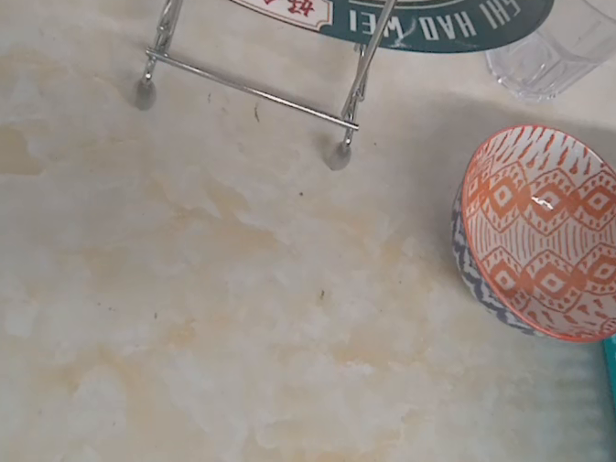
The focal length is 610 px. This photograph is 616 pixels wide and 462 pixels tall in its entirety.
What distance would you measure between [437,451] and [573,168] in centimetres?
16.9

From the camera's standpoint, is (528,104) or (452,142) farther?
(528,104)

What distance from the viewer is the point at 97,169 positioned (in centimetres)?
31.2

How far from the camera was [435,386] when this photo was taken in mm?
328

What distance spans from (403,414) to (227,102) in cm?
18.6

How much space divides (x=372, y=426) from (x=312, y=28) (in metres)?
0.201

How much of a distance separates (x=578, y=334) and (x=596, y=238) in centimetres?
7.0

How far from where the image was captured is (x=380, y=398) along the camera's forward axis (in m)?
0.316

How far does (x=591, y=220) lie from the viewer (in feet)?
1.173

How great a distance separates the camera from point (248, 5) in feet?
1.087

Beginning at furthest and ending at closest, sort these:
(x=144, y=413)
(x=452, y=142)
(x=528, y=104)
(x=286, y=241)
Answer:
(x=528, y=104) → (x=452, y=142) → (x=286, y=241) → (x=144, y=413)

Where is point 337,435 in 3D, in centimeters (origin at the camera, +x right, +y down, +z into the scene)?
(1.5, 9.4, 30.4)

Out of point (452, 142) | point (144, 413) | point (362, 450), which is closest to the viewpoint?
point (144, 413)

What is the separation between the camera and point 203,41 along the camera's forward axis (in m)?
0.356

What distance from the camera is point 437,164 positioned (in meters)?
0.377

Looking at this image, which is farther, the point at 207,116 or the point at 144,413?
the point at 207,116

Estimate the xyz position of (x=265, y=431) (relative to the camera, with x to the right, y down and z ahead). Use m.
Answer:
(-0.019, 0.090, 0.294)

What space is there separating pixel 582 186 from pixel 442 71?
0.113m

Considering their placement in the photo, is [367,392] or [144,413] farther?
[367,392]

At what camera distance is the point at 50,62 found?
324 millimetres

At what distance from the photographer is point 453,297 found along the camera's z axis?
1.146 feet

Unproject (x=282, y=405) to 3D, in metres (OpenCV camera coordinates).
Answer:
(-0.012, 0.080, 0.300)

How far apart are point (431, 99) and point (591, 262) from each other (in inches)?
5.28
